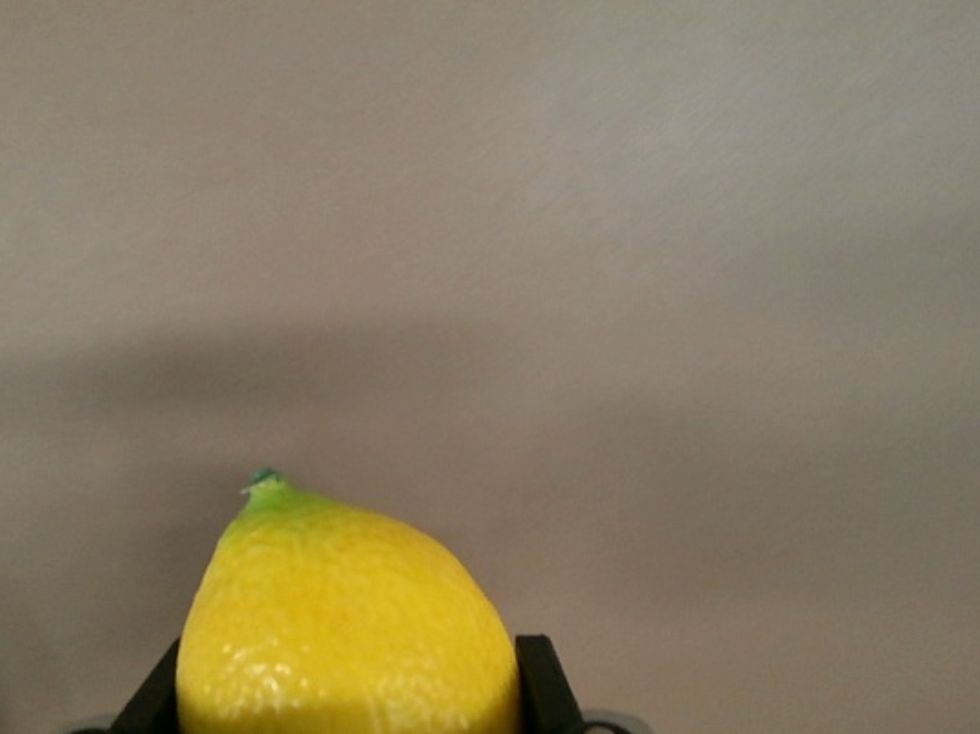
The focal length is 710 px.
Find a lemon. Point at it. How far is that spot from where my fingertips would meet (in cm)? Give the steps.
Where the fingertips would meet: pixel (363, 659), depth: about 16.4 cm
Lemon: pixel (351, 683), depth: about 11.7 cm
Forward = object depth - fingertip depth = 11.7 - 16.4 = -4.7 cm
Right of the fingertips: about 0.1 cm
Down from the fingertips: about -1.3 cm
Distance = sqrt(forward^2 + right^2 + down^2) = sqrt((-4.7)^2 + 0.1^2 + (-1.3)^2) = 4.9 cm
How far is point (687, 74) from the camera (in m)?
0.230
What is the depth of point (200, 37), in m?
0.233
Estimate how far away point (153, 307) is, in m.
0.252
